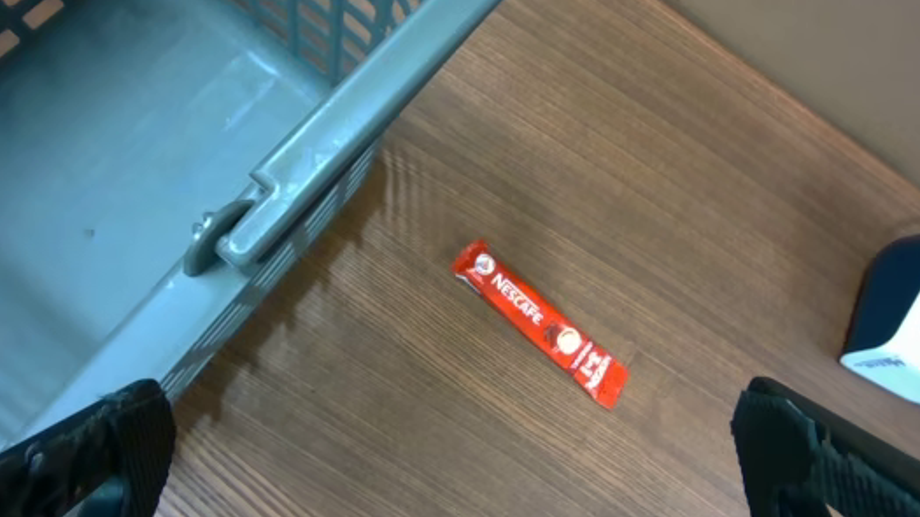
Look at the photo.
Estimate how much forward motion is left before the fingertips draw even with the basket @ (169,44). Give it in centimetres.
35.4 centimetres

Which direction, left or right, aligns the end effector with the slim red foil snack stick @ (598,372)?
right

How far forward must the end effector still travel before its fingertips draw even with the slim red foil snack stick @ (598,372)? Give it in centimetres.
25.5 centimetres

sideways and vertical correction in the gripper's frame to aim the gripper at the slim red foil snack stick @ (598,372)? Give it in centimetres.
right: 10.6 centimetres, down: 22.2 centimetres

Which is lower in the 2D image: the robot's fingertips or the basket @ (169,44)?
the robot's fingertips

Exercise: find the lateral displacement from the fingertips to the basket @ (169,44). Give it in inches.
left: 8.3 inches

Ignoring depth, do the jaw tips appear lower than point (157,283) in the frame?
yes

